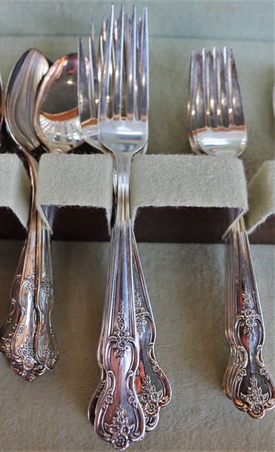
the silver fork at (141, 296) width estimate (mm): 21
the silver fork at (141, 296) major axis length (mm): 183
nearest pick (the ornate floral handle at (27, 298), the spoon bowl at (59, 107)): ornate floral handle
